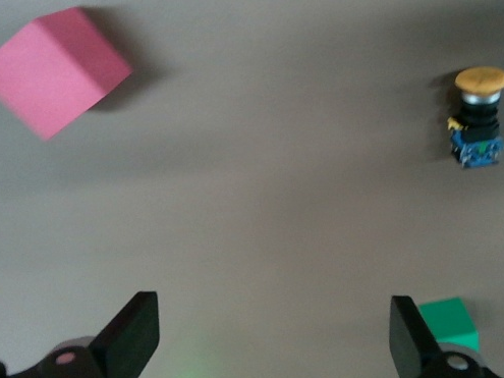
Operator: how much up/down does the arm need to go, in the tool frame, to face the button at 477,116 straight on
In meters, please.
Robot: Target offset 0.089 meters up.
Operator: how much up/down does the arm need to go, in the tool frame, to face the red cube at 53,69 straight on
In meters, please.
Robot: Target offset 0.117 meters up.
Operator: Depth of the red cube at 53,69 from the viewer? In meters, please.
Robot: 0.250 meters, roughly.
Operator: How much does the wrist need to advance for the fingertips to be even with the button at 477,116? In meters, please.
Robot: About 0.164 meters.
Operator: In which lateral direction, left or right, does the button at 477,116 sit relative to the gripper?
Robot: Easy: right.
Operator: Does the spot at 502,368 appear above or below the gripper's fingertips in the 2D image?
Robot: The spot at 502,368 appears below the gripper's fingertips in the 2D image.
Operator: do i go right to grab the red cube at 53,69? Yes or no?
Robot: No
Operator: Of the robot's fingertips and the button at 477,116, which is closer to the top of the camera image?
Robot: The button at 477,116 is closer to the top edge than the robot's fingertips.
